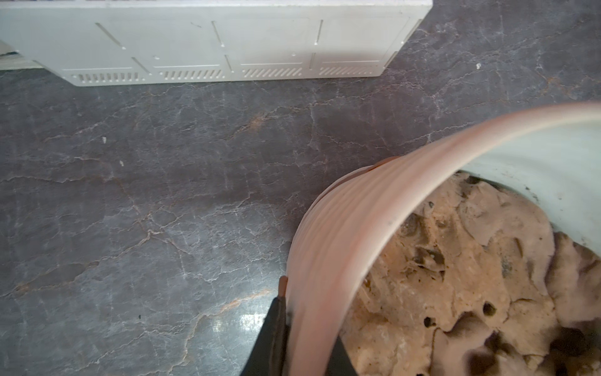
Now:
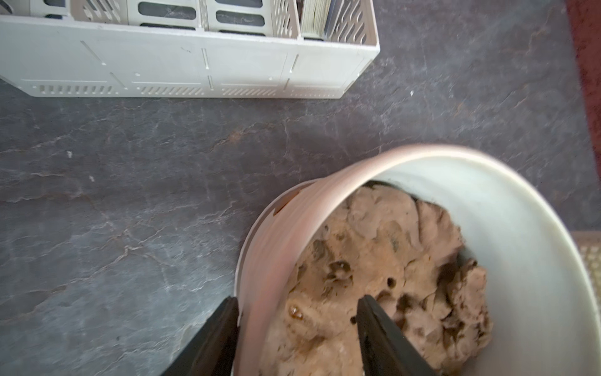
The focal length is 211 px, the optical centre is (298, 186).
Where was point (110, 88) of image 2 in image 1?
[137, 74]
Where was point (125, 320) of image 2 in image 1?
[146, 301]
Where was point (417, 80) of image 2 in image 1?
[488, 48]
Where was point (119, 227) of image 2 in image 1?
[143, 212]
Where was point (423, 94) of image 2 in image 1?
[496, 67]
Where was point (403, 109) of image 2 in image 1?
[464, 87]
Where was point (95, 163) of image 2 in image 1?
[124, 148]
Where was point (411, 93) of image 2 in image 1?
[478, 66]
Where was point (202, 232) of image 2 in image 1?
[218, 222]
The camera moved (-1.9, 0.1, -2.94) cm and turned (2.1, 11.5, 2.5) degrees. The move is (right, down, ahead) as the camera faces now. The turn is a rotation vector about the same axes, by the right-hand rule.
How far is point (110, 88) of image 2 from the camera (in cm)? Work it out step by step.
Same point in image 1: (137, 74)
Lens distortion: small, but non-square pixels can throw off triangulation
Depth: about 20.4 cm
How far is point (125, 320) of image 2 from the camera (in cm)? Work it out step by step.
Same point in image 1: (146, 301)
Lens distortion: small, but non-square pixels can throw off triangulation
Depth: about 20.0 cm
